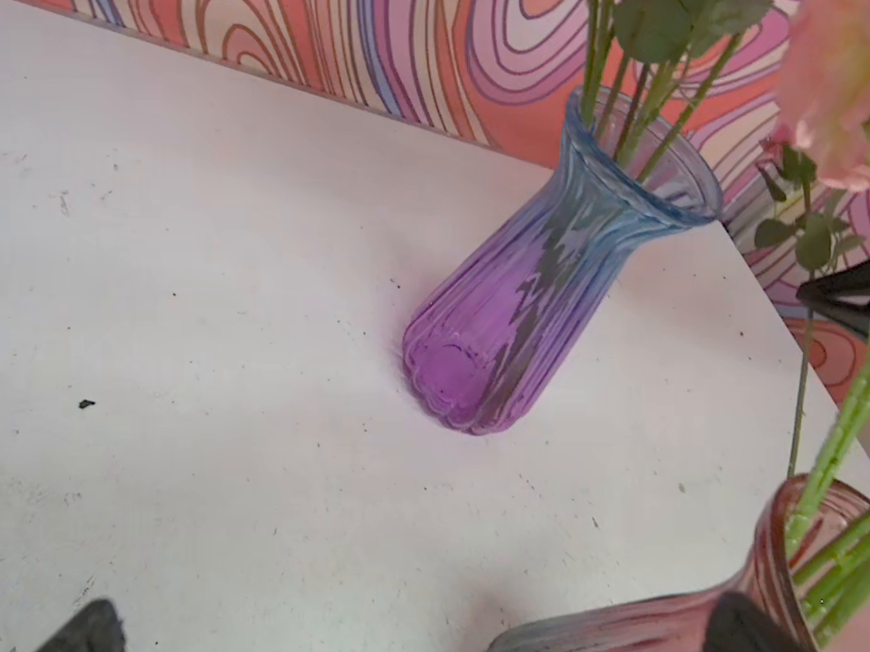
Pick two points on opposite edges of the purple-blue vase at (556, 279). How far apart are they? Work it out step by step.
Physical size ≈ 22.7 cm
Edges: (451, 427), (667, 125)
Apparent size = √((667 − 451)² + (427 − 125)²) = 371 px
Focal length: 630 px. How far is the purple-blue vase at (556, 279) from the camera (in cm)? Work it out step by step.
Depth = focal length × physical size ÷ apparent size = 630 × 22.7 ÷ 371 = 38.5 cm
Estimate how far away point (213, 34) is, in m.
0.620
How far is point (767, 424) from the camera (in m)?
0.635
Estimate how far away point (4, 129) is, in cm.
44.2
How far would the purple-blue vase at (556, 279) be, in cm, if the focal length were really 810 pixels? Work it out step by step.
Depth = focal length × physical size ÷ apparent size = 810 × 22.7 ÷ 371 = 49.6 cm
